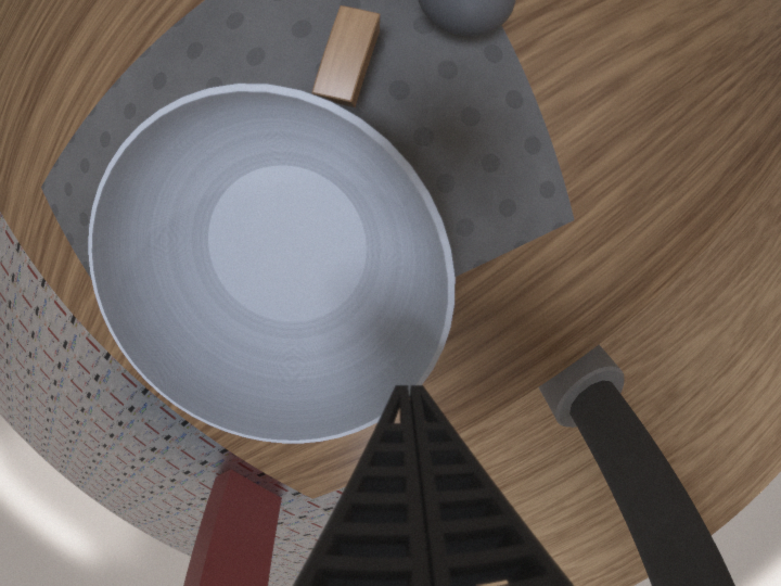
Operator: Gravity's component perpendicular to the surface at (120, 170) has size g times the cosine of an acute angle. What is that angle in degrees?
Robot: Around 88 deg.
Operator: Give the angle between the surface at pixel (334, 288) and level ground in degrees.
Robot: Around 0 deg.
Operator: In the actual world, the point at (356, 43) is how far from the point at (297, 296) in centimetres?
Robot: Around 17.5 centimeters.
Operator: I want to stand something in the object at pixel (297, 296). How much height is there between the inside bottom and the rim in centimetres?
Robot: Around 8.5 centimeters.
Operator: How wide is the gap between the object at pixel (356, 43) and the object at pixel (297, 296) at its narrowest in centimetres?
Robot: Around 1.3 centimeters.
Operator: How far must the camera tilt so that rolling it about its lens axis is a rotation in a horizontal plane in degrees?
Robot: Around 27 deg.
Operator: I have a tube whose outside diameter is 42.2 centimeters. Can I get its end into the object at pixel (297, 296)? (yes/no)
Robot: No.
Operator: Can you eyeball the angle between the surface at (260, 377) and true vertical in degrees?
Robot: Around 27 deg.
